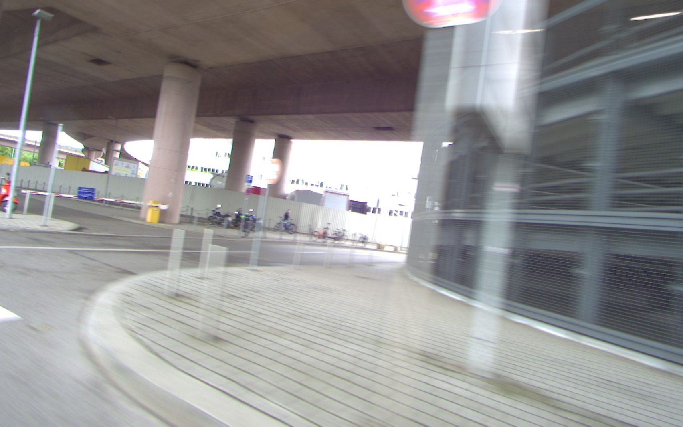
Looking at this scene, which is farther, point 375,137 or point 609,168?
point 375,137

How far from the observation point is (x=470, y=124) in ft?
10.1

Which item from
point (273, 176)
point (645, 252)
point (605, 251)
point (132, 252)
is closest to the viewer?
point (645, 252)

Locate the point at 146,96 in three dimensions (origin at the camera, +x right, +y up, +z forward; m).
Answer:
(-21.05, 12.16, 43.09)

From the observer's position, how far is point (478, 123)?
3.02 metres

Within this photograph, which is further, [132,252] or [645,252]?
[132,252]

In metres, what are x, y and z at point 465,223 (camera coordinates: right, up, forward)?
(3.13, -0.23, 9.98)

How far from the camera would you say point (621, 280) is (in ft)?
53.1

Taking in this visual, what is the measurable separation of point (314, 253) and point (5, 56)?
27284mm

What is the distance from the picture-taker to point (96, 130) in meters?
58.0

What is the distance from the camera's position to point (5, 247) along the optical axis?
8582mm

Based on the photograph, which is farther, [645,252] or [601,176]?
[601,176]

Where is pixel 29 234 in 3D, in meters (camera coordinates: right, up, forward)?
(-8.93, -0.58, 11.44)

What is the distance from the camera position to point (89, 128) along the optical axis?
58.2 metres

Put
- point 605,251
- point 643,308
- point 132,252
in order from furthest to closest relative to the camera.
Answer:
point 643,308, point 132,252, point 605,251

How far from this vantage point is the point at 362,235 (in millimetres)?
31572

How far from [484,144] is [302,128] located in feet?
103

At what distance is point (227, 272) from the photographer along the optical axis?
8.82 meters

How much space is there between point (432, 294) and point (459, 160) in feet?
11.6

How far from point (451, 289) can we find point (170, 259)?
24.5 feet

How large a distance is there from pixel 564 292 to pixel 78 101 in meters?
58.7

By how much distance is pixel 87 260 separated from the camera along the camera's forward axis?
27.7 ft

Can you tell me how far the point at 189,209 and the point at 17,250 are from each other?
25966 millimetres
